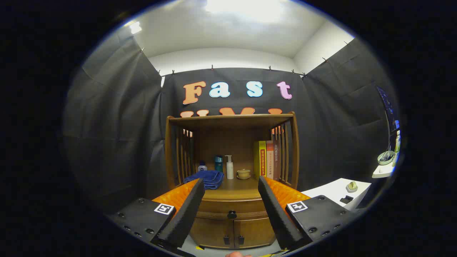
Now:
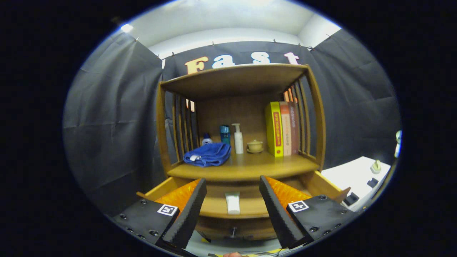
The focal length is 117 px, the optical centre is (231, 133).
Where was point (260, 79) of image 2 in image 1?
[252, 122]
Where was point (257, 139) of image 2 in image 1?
[246, 168]
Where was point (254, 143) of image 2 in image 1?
[243, 171]
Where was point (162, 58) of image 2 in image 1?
[162, 75]
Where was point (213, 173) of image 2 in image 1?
[209, 195]
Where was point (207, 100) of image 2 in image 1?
[204, 131]
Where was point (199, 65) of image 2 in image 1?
[196, 90]
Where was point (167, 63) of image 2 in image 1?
[167, 81]
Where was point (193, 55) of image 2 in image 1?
[192, 78]
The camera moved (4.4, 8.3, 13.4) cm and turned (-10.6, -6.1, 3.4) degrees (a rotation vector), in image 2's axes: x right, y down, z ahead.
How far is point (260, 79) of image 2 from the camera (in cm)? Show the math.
In image 1: (252, 122)
Lens distortion: too large to triangulate
Estimated depth ≈ 45.6 cm
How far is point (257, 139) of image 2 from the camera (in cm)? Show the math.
In image 1: (246, 168)
Lens distortion: too large to triangulate
Estimated depth ≈ 68.2 cm
